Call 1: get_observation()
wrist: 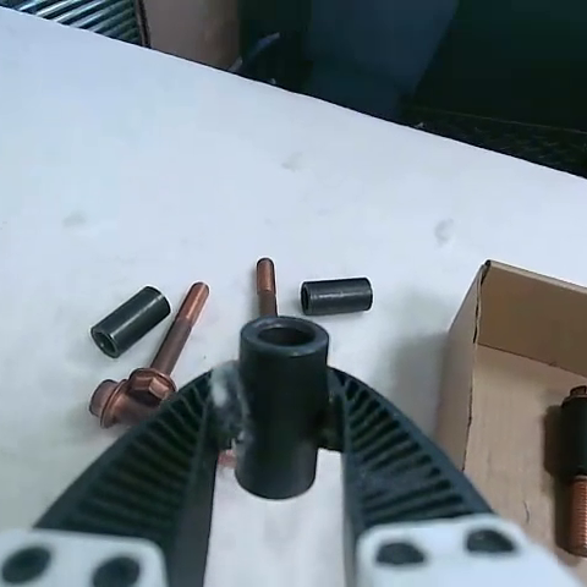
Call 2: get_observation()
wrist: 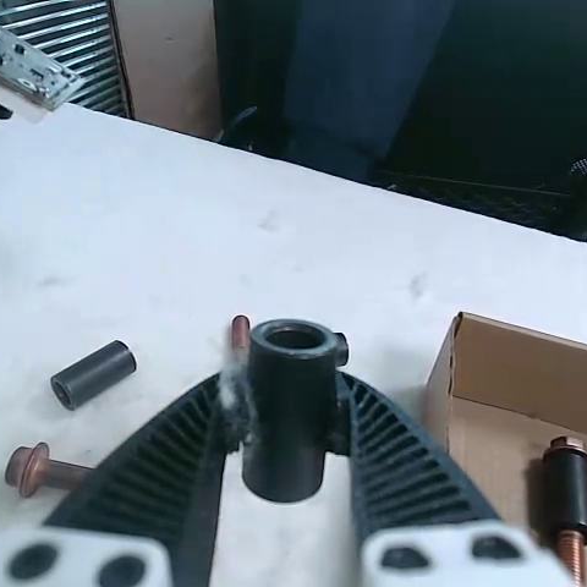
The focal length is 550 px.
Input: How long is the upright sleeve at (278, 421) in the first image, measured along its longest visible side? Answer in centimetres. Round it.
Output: 4 centimetres
